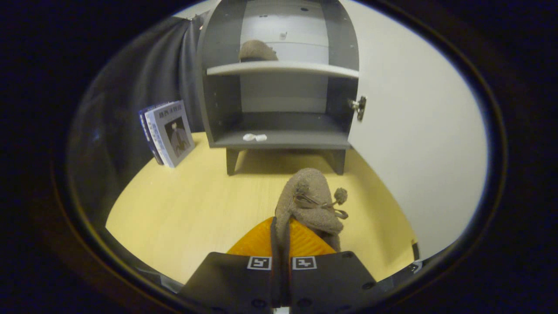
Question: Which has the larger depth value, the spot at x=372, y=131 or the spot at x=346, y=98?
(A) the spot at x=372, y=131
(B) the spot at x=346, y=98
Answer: (B) the spot at x=346, y=98

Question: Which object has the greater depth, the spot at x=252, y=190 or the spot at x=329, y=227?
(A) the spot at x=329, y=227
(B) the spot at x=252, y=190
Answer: (B) the spot at x=252, y=190

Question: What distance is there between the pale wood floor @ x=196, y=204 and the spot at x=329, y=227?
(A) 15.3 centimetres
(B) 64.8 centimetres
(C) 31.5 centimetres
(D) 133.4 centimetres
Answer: (C) 31.5 centimetres

